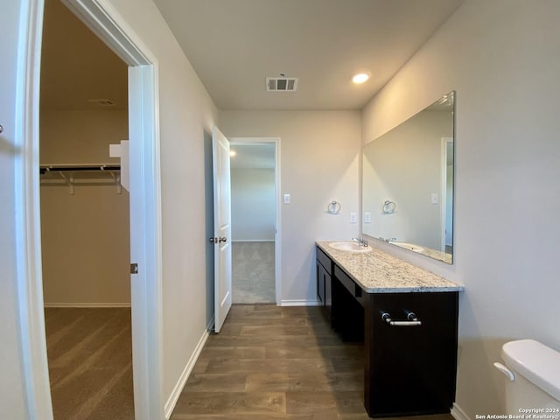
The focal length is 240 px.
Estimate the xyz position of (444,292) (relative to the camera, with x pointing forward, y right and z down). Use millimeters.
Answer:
(1416, 965, 484)

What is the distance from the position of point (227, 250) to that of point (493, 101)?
252cm

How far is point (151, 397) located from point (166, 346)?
9.7 inches

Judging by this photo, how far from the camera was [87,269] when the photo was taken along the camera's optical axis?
292 centimetres

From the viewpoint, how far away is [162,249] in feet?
4.67

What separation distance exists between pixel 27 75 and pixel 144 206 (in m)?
0.77

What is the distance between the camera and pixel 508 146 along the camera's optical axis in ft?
3.68

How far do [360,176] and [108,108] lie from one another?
3069mm

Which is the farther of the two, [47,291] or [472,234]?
[47,291]

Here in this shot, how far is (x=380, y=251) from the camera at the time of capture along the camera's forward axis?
2.42 meters

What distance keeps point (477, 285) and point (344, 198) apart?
179 cm

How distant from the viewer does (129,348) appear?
2131 millimetres

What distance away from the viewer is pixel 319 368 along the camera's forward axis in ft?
6.17

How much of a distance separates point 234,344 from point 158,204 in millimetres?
1543

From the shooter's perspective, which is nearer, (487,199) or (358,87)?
(487,199)

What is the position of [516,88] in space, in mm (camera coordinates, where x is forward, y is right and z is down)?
(1083, 1059, -542)

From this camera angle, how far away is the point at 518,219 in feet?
3.54

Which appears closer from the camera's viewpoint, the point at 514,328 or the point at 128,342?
the point at 514,328

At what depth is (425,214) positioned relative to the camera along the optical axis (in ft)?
5.97

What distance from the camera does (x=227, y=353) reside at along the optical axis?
6.82 ft

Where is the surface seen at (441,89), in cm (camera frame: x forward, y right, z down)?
(157, 105, -78)

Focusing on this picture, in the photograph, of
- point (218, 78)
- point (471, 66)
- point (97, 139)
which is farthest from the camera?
point (97, 139)

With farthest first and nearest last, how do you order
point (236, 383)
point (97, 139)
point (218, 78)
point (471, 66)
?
point (97, 139)
point (218, 78)
point (236, 383)
point (471, 66)
